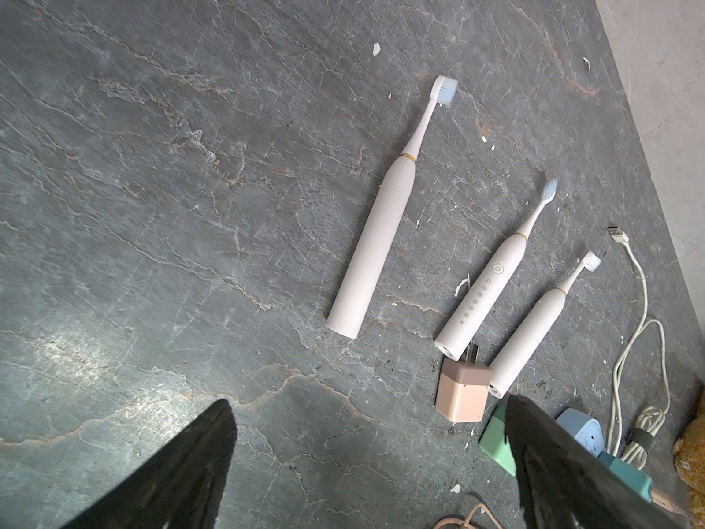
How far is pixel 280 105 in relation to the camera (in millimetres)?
206

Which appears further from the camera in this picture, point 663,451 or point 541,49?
point 663,451

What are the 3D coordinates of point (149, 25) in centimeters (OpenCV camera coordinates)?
(-11.7, -12.9, 17.5)

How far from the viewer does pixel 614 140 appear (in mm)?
379

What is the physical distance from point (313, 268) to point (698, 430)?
745 millimetres

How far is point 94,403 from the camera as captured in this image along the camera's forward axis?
0.18 meters

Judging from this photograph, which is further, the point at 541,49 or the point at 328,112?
the point at 541,49

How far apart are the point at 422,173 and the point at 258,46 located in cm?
15.1

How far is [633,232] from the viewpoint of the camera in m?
0.41

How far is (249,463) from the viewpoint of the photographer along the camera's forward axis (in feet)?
0.69

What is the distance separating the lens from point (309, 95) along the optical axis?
21.3cm

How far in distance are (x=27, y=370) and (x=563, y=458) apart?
0.24m

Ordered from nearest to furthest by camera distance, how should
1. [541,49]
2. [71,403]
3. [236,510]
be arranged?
1. [71,403]
2. [236,510]
3. [541,49]

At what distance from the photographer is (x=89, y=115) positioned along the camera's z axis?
6.59 inches

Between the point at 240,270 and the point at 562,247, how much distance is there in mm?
357

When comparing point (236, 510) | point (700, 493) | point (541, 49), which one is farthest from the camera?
point (700, 493)

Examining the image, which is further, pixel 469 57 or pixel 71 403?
pixel 469 57

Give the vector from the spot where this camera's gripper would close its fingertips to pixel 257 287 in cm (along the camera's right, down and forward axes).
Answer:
(-7.0, -3.3, 11.0)

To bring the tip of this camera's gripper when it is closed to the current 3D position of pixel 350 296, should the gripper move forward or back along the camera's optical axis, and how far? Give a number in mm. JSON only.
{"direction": "forward", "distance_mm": 116}

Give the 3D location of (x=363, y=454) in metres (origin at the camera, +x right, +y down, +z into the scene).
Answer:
(0.010, 0.144, 0.247)

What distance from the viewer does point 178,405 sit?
19.3 centimetres

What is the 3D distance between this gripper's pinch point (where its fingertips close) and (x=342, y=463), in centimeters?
17.4

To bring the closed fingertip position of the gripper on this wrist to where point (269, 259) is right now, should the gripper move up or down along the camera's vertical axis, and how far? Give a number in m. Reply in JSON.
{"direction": "up", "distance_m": 0.051}

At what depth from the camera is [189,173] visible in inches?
7.38

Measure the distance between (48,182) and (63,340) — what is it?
7.8 centimetres

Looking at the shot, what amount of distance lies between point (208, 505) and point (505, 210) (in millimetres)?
315

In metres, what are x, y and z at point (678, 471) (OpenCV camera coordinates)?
(0.587, 0.348, 0.503)
